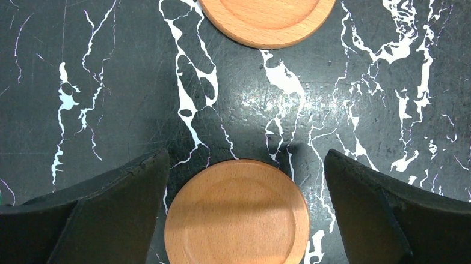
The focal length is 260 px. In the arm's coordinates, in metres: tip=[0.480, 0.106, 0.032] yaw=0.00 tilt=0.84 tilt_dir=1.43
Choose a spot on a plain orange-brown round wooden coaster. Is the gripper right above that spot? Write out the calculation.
Plain orange-brown round wooden coaster: at (238, 220)
Going straight down, the gripper lands at: (243, 149)
Error right in the picture ≈ -0.003 m
Error up in the picture ≈ -0.043 m
Picture right, in the arm's axes = (cos(yaw), sin(yaw)) = (cos(0.00), sin(0.00)) = (1.000, 0.000)
Picture up, in the arm's axes = (-sin(yaw), cos(yaw)) = (0.000, 1.000)
Move = error right × picture right + error up × picture up = -0.003 × (1.000, 0.000) + (-0.043) × (0.000, 1.000) = (-0.003, -0.043) m
New position = tip + move = (0.480, 0.106) + (-0.003, -0.043) = (0.477, 0.063) m
Length of the move = √((-0.003)² + (-0.043)²) = 0.043 m
Lined up (within 0.02 m)? 0.043 ≥ 0.02, so no
